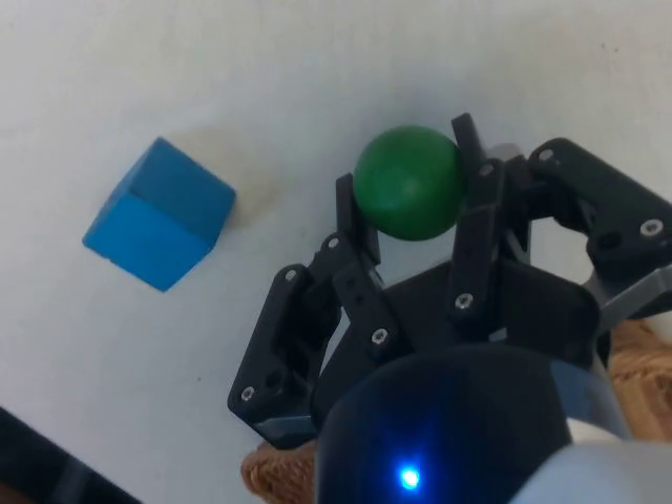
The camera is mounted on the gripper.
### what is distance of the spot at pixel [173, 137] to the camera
Approximately 33.1 centimetres.

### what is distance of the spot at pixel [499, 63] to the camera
Approximately 28.7 centimetres.

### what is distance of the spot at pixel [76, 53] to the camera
Approximately 30.5 centimetres.

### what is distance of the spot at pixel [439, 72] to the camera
Approximately 29.3 centimetres.

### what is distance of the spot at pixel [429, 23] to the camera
Approximately 27.8 centimetres.

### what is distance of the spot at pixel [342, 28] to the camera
Approximately 28.3 centimetres.

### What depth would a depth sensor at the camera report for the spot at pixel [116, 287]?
It's 41.4 centimetres away.

